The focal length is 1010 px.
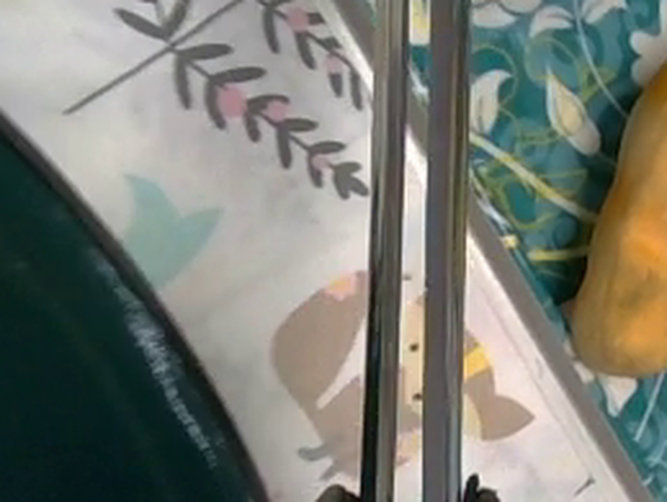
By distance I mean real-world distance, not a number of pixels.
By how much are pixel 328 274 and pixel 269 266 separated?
16mm

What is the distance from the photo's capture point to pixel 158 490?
24.9 centimetres

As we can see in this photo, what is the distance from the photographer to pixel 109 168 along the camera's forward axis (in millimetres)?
266

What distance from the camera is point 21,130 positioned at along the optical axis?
10.33 inches

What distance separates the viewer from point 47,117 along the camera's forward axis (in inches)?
10.37

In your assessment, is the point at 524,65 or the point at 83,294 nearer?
the point at 83,294

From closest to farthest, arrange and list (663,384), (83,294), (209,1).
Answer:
(83,294) < (209,1) < (663,384)

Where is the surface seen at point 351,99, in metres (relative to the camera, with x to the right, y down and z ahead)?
(0.005, -0.039, 0.274)

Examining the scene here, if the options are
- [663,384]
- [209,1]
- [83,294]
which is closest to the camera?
[83,294]

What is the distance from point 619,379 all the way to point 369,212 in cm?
8.8

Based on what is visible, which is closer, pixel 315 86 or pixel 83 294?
pixel 83 294

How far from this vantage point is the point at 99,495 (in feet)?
0.81

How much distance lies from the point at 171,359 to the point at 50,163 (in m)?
0.05

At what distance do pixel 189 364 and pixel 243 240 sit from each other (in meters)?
0.04

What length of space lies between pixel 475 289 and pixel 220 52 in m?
0.09

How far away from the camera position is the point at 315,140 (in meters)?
0.27

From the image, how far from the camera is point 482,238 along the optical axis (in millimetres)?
282

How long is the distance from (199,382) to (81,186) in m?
0.06

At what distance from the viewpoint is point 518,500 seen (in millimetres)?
286

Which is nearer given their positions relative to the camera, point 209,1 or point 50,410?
point 50,410

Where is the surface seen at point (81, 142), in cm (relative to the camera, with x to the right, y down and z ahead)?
(-6.2, -2.6, 26.5)

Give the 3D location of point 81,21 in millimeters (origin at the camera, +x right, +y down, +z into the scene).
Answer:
(-60, -54, 264)

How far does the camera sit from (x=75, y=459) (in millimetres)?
248
